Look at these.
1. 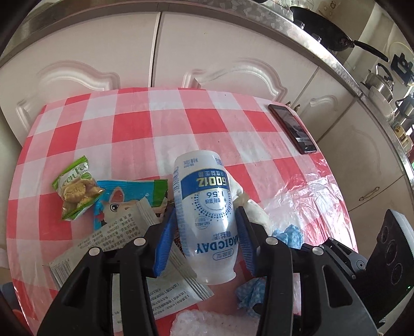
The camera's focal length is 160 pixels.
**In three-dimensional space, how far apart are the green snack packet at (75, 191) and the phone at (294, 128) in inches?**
A string stretched from the green snack packet at (75, 191) to the phone at (294, 128) would measure 14.7 in.

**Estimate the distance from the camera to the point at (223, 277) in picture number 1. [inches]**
The point at (223, 277) in picture number 1 has a depth from the camera of 3.5 in.

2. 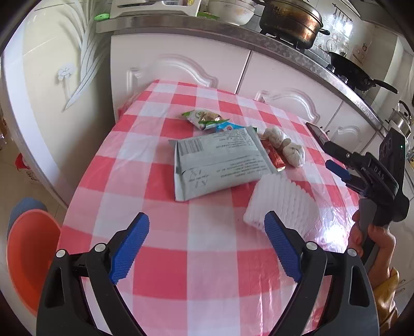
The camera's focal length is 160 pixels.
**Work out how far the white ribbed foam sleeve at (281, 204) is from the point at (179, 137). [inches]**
Straight-line distance, the white ribbed foam sleeve at (281, 204) to the point at (179, 137): 7.4 in.

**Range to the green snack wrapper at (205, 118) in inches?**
Judging by eye, the green snack wrapper at (205, 118) is 10.0 in from the camera.

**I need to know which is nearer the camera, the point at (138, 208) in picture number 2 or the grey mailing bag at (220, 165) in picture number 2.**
Comparing the point at (138, 208) in picture number 2 with the grey mailing bag at (220, 165) in picture number 2, the nearer to the camera is the point at (138, 208) in picture number 2.

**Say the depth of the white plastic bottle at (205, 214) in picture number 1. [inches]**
The range from the camera to the white plastic bottle at (205, 214) in picture number 1 is 3.8 in.

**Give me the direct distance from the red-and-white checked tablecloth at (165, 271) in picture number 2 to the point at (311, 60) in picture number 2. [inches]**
distance from the red-and-white checked tablecloth at (165, 271) in picture number 2 to the point at (311, 60) in picture number 2 is roughly 22.5 in

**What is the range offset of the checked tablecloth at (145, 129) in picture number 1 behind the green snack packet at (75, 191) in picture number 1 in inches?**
The checked tablecloth at (145, 129) in picture number 1 sits deeper in the scene than the green snack packet at (75, 191) in picture number 1, by 3.8 in.

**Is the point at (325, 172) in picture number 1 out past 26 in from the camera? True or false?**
False.

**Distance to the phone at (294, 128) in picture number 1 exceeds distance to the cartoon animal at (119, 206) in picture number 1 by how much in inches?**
From the viewpoint, the phone at (294, 128) in picture number 1 is farther than the cartoon animal at (119, 206) in picture number 1 by approximately 6.7 in.

